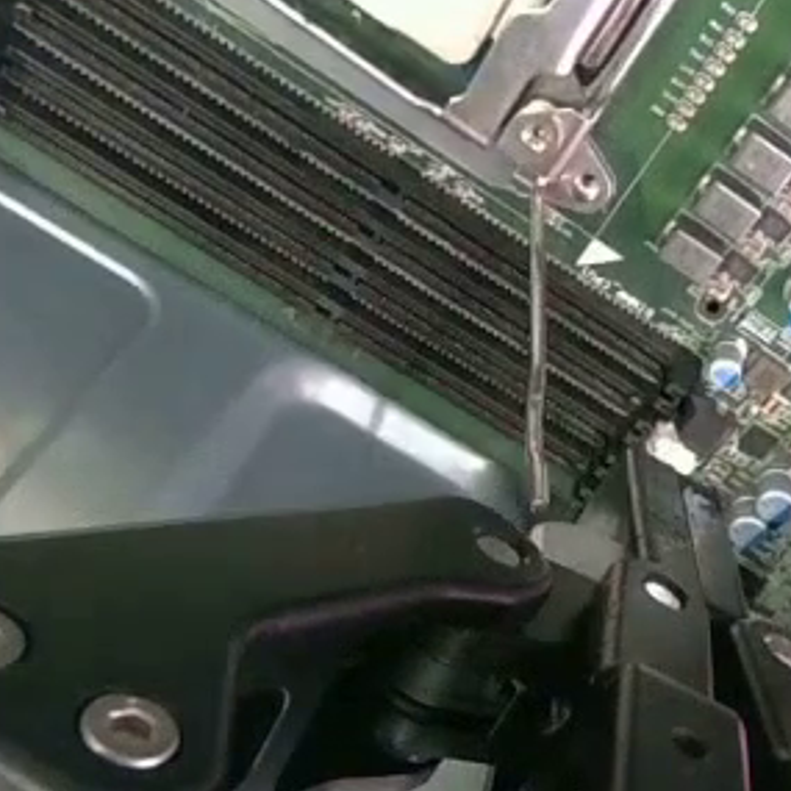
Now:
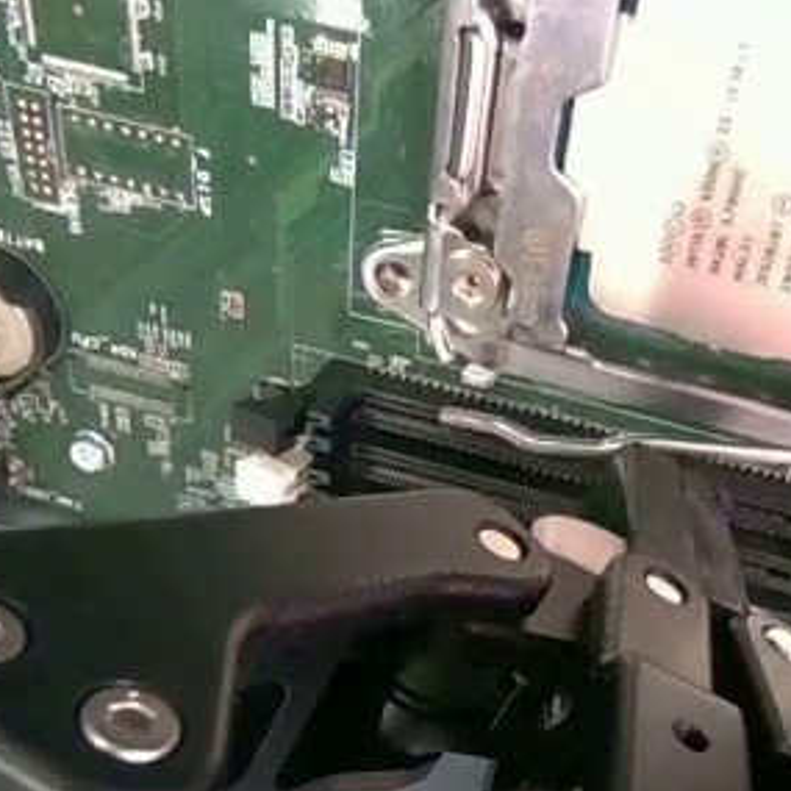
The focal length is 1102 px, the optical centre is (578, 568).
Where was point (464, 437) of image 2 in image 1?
[131, 25]
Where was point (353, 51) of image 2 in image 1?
out of view
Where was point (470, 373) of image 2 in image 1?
out of view
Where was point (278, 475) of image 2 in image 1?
out of view
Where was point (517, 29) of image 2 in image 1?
out of view
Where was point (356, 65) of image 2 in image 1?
out of view
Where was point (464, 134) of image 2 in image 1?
out of view
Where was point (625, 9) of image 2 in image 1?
out of view
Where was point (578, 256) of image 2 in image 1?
out of view
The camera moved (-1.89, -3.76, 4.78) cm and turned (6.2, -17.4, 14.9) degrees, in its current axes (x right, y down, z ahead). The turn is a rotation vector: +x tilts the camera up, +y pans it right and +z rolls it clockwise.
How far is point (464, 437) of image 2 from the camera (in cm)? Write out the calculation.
Match in image 1: (131, 25)
Lens distortion: small
Without the rotation = (131, 25) rotated by (-6.2, 17.4, -14.9) degrees = (402, 278)
Disparity in y = 278 − 437 = -159 px
Pixels from centre = 278 − 568 = -290 px
Depth = (focal length × move down − pixels from centre × move ahead) / disparity = (1102 × (-3.76) − (-290) × 4.78) / (-159) = (-4143.52 − (-1386.2)) / (-159) = -2757.32 / (-159) = 17.3 cm
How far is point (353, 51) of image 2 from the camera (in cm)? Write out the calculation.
Match in image 1: out of view, so can't triangulate
Depth ≈ 14.0 cm
